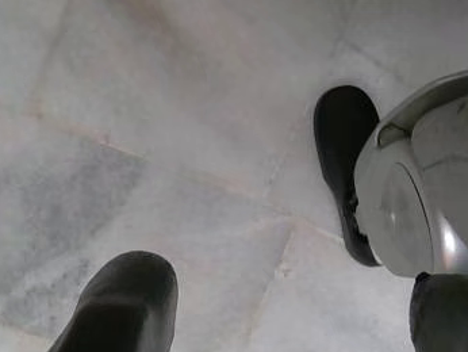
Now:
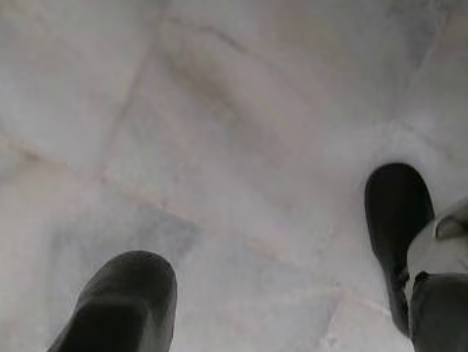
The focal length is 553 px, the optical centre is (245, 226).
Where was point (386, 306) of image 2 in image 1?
[338, 234]
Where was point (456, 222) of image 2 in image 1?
[397, 129]
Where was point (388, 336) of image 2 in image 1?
[342, 263]
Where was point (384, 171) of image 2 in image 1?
[333, 95]
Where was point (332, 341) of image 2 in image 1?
[286, 272]
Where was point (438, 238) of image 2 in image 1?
[380, 146]
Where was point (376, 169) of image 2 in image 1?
[325, 94]
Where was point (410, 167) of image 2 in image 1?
[359, 89]
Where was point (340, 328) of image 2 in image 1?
[293, 258]
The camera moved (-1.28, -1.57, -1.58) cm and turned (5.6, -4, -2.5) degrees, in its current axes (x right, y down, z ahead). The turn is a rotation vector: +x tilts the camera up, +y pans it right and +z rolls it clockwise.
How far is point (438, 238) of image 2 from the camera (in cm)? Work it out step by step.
In image 1: (380, 146)
Lens distortion: small
Without the rotation = (380, 146) rotated by (-5.6, 4, 2.5) degrees = (423, 206)
Parallax in y = 206 - 238 = -32 px
Pixels from centre = 206 - 226 = -20 px
Depth = (focal length × move down - pixels from centre × move ahead) / parallax = (553 × (-1.57) - (-20) × (-1.58)) / (-32) = (-868.21 - 31.6) / (-32) = -899.81 / (-32) = 28.1 cm
